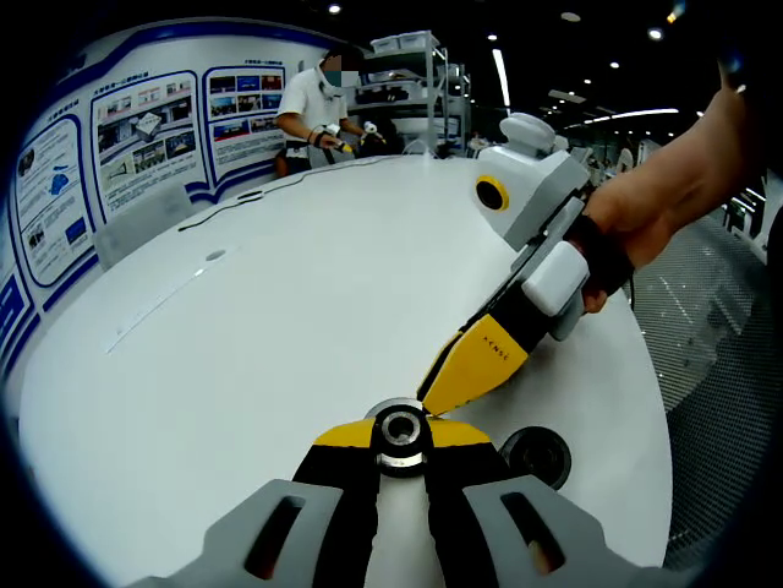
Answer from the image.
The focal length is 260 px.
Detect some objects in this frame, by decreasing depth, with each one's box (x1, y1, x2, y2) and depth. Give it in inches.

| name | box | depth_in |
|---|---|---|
| white plastic bin | [356, 81, 427, 103] | 72.3 |
| black round ring | [500, 426, 571, 490] | 3.9 |

